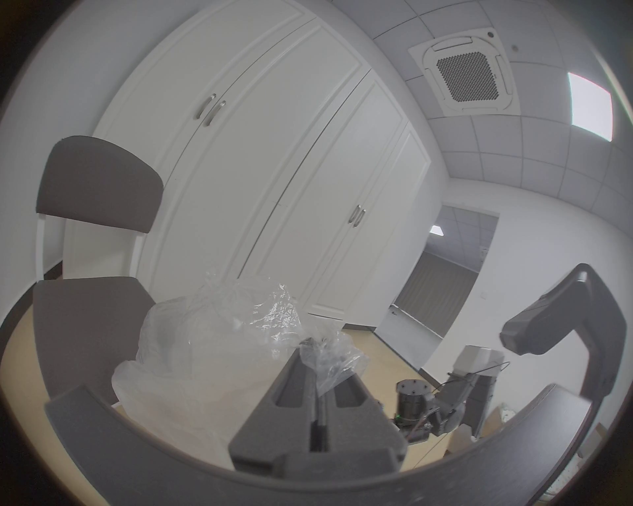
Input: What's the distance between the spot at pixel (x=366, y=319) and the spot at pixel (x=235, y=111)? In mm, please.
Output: About 2618 millimeters.
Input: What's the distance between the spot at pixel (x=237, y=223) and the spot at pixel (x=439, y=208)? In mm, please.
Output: About 3039 millimeters.
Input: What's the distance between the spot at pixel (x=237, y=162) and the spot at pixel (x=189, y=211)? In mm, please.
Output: About 245 millimeters.
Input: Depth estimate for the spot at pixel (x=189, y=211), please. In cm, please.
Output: Somewhere near 51.2 centimeters.
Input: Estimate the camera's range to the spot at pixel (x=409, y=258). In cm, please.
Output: The camera is 238.3 centimeters from the spot at pixel (x=409, y=258).
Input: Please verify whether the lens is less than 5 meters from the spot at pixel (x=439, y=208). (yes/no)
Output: Yes
